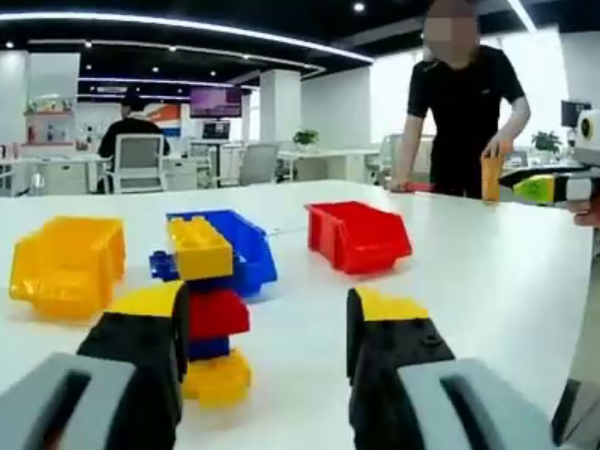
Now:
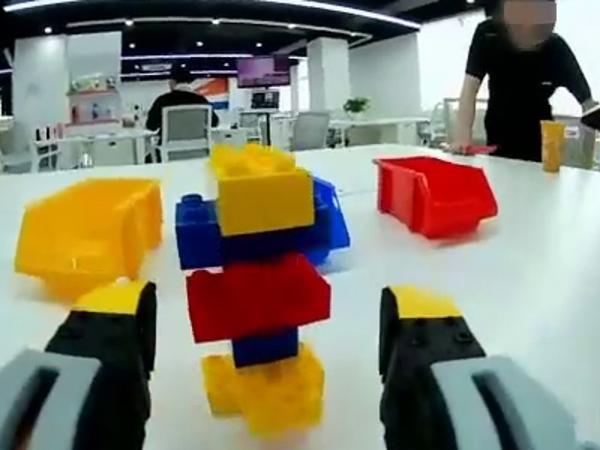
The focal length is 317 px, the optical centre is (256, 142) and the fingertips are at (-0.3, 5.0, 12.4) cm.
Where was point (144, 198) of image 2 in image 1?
[112, 237]
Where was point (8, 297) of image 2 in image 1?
[0, 319]
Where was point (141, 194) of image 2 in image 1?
[110, 234]
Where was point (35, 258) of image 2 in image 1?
[26, 287]
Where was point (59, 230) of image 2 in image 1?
[46, 264]
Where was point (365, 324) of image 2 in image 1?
[288, 341]
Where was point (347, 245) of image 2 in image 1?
[274, 280]
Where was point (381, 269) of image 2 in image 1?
[307, 298]
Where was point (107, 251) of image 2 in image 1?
[86, 282]
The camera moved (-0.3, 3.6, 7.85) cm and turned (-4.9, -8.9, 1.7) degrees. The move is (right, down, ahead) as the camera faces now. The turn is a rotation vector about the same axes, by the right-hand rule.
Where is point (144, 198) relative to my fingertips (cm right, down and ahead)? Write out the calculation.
Match in image 1: (112, 237)
Lens distortion: too large to triangulate
Depth: about 31.6 cm
Right of the camera: about -11.8 cm
Down from the camera: about 5.9 cm
From the fingertips = (right, down, depth) - fingertips = (-11.8, 5.9, 31.6) - (-0.3, 5.0, 12.4) = (-11.5, 0.9, 19.2) cm
Is that point where the fingertips would close? no
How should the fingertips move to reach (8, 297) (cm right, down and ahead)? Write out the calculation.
Match in image 1: (0, 319)
Lens distortion: too large to triangulate
Depth: about 20.3 cm
Right of the camera: about -23.6 cm
Down from the camera: about 14.7 cm
From the fingertips = (right, down, depth) - fingertips = (-23.6, 14.7, 20.3) - (-0.3, 5.0, 12.4) = (-23.3, 9.7, 7.9) cm
Is that point where the fingertips would close? no
